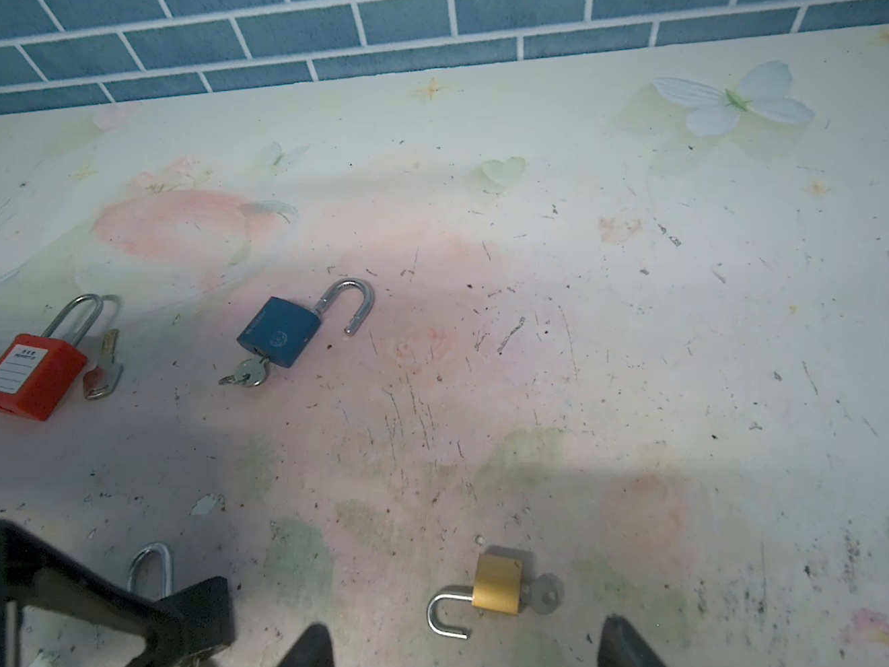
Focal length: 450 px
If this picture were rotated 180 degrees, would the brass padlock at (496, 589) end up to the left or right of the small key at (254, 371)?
left
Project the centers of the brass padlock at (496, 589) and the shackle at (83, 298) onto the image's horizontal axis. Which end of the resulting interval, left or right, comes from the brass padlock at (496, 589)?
right
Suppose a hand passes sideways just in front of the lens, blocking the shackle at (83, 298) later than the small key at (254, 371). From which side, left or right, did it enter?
right
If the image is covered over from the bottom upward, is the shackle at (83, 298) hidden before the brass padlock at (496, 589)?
no
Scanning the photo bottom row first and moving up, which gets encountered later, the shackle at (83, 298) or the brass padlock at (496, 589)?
the shackle
